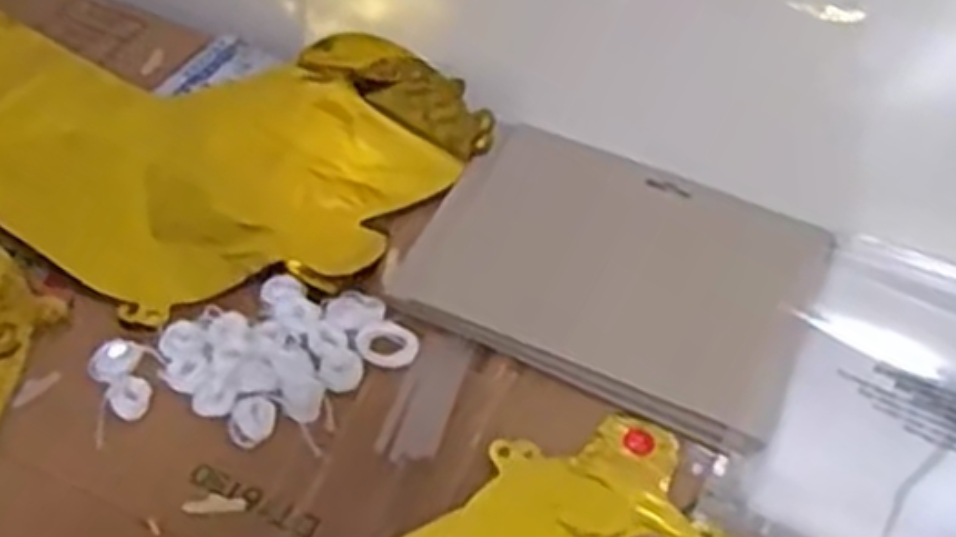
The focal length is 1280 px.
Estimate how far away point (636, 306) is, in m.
0.673
